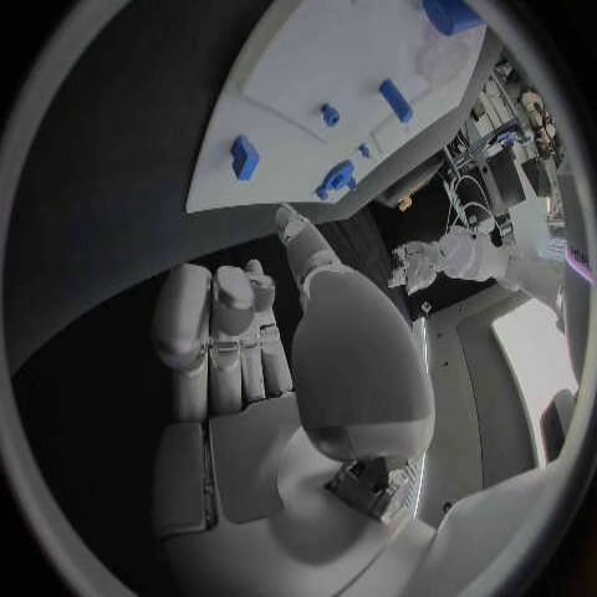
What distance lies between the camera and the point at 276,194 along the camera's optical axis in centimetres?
22.9

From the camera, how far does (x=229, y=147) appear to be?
0.366 feet

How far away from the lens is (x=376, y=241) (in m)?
2.006

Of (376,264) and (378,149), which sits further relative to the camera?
(376,264)

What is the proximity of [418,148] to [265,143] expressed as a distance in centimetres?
49.8

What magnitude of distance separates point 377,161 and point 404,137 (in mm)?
76

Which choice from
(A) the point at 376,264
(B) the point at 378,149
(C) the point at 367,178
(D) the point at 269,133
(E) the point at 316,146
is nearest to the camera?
(D) the point at 269,133

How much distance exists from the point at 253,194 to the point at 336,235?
4.160 feet

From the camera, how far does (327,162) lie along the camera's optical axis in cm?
21.8

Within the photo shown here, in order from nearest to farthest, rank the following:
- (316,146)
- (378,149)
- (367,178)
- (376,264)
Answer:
(316,146) < (378,149) < (367,178) < (376,264)

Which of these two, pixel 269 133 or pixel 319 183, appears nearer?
pixel 269 133

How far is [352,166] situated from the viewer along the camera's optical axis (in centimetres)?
24.5

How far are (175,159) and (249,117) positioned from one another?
2.46 inches

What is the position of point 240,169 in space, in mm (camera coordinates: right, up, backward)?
(-41, 80, -112)

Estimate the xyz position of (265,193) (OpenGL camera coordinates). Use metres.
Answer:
(-0.038, 0.114, -0.209)

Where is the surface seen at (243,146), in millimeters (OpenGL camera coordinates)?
(-38, 92, -103)

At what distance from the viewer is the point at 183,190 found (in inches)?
4.88

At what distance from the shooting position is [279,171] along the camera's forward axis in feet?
0.598

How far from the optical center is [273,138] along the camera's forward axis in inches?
5.10

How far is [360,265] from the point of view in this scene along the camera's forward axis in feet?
4.996

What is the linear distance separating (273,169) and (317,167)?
8.2 cm

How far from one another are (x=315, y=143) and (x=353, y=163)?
0.137m

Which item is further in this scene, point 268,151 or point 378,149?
point 378,149
